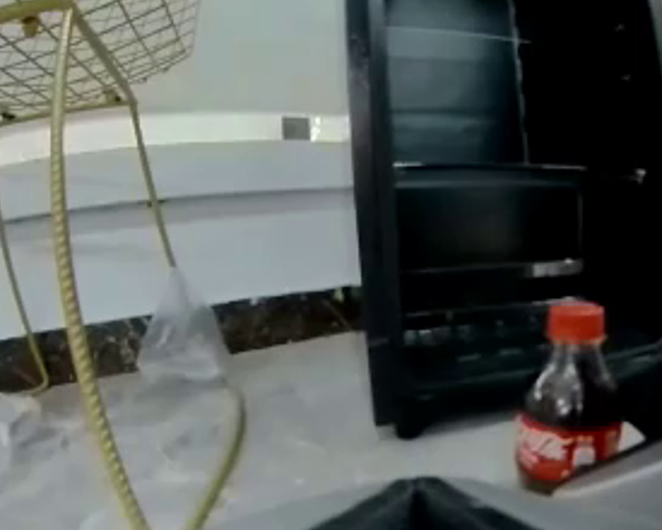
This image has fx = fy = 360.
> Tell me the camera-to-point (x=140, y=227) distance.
0.619 metres, roughly.
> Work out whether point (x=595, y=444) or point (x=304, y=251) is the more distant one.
I think point (x=304, y=251).
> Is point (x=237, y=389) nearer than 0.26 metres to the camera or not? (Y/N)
N.
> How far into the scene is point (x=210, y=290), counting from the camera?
0.658 metres from the camera.
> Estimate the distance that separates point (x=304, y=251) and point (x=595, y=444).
Best guess: 0.607 metres.
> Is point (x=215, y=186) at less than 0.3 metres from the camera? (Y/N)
N.
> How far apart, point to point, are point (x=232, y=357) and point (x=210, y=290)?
Roughly 0.128 metres.
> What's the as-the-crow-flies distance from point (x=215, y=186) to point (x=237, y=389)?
0.349 metres or so.
